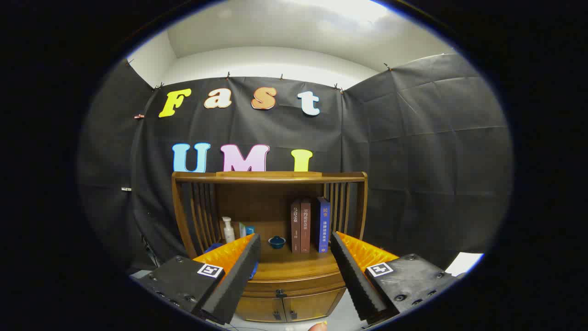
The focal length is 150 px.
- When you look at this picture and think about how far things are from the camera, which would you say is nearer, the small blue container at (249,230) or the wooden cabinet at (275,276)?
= wooden cabinet
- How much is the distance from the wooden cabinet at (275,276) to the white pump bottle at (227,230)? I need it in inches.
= 11.3
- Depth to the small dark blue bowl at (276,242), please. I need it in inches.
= 23.0
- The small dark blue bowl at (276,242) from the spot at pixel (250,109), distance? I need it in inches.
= 40.9
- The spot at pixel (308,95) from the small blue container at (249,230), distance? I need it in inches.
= 48.9
